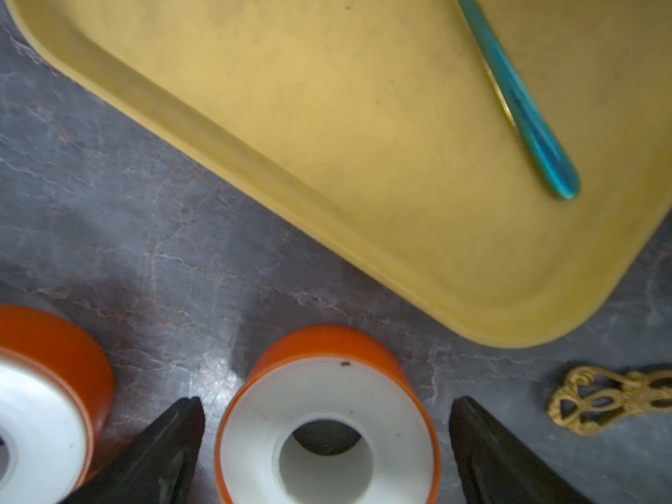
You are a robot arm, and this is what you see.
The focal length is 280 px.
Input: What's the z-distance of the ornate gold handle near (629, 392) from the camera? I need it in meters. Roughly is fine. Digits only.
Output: 0.11
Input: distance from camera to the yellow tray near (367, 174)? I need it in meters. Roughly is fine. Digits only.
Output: 0.10
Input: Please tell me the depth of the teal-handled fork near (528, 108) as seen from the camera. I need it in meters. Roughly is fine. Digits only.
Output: 0.10
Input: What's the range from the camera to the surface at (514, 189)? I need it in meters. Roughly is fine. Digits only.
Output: 0.10
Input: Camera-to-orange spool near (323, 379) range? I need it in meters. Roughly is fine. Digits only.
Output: 0.09
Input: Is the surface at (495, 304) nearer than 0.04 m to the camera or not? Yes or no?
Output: no
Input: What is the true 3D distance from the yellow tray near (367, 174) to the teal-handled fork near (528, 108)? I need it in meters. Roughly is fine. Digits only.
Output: 0.06
